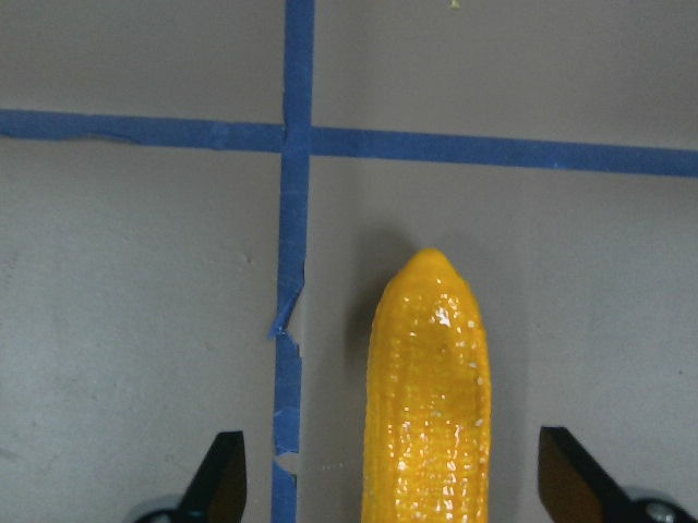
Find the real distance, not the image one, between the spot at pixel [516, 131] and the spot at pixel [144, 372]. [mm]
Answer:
163
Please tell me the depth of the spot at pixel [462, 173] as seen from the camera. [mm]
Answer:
182
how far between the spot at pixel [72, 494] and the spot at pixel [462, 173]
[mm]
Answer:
193
